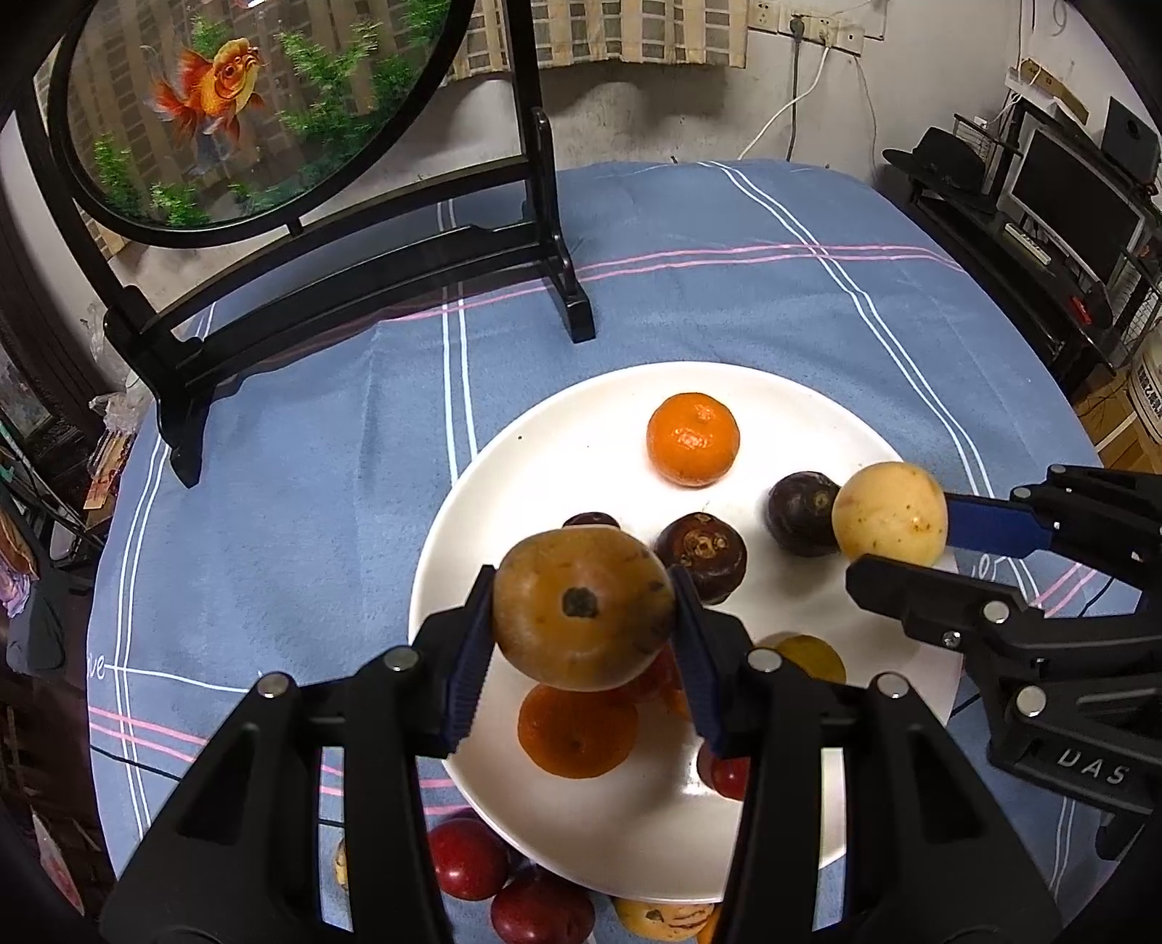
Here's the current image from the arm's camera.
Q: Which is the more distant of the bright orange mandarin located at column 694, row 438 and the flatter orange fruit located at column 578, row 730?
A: The bright orange mandarin is more distant.
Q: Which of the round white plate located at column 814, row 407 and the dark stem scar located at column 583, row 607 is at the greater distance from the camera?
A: The round white plate sits farther back.
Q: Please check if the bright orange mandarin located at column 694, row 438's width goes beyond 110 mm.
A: No
